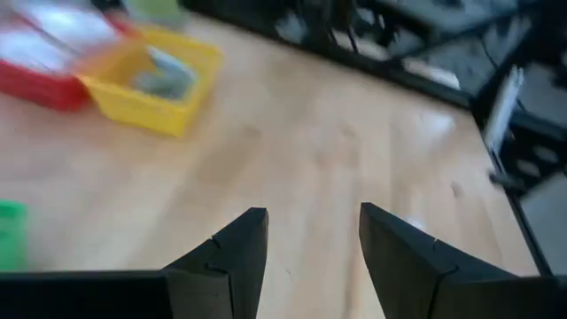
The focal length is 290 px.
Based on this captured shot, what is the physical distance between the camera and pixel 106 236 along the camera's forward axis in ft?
0.786

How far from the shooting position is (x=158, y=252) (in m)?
0.242

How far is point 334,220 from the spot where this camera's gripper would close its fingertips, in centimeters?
22.0

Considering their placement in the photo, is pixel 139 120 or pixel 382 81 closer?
pixel 139 120

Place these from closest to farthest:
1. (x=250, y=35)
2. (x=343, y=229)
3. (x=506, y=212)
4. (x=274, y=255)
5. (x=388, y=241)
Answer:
(x=388, y=241)
(x=274, y=255)
(x=343, y=229)
(x=506, y=212)
(x=250, y=35)

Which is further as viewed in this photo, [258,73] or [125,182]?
[258,73]

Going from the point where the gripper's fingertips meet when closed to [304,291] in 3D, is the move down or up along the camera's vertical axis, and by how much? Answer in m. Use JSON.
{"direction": "down", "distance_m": 0.096}

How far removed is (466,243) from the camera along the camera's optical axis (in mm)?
345

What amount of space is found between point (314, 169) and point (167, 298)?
0.338 m

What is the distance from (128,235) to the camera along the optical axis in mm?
246

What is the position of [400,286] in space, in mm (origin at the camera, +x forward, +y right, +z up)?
(76, 30, -33)

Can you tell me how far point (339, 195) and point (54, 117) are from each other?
13.44 inches

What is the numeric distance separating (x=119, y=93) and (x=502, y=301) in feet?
1.091

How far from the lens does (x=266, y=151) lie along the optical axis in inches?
14.64

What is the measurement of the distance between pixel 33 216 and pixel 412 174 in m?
0.433

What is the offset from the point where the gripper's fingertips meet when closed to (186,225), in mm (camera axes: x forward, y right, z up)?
(162, -104, -41)

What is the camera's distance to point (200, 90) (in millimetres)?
357

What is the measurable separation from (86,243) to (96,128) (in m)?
0.153

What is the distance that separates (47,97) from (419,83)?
625 millimetres

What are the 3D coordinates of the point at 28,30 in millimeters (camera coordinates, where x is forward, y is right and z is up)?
(315, -285, 146)

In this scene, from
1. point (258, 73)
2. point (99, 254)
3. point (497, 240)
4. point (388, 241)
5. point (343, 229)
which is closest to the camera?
point (388, 241)

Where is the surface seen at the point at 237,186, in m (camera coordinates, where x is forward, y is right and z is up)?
(0.320, -0.053, -0.027)

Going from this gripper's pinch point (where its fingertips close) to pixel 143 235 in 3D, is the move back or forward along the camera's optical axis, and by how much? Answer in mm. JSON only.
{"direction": "forward", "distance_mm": 140}

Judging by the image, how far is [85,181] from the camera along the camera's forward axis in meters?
0.273

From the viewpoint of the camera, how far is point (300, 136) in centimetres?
41.1

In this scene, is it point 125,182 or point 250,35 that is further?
point 250,35

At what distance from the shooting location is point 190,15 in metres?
0.608
